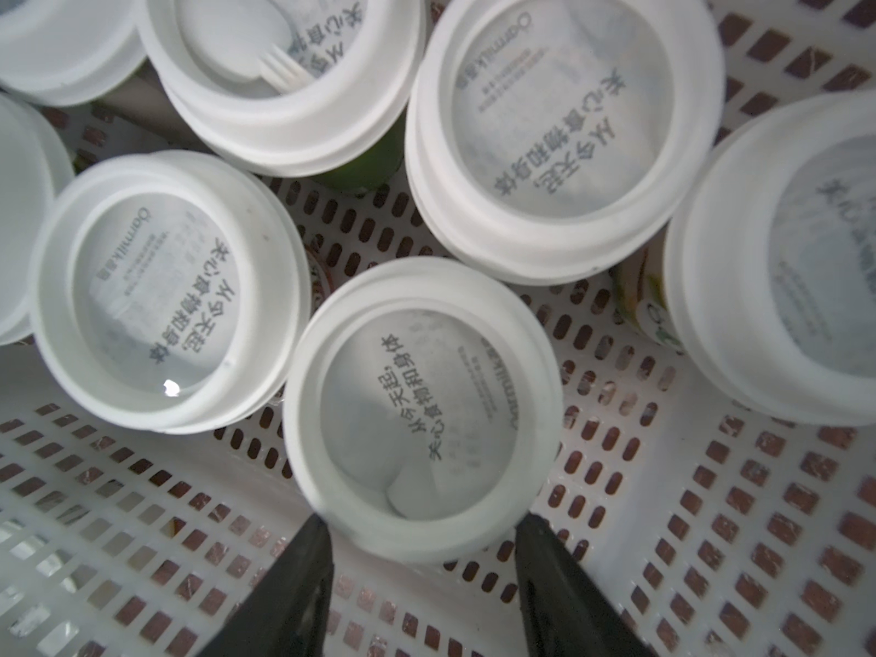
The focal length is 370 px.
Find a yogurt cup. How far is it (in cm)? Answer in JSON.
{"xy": [566, 108], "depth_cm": 8.9}
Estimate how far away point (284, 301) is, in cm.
9.4
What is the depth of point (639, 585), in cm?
14.7
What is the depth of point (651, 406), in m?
0.158
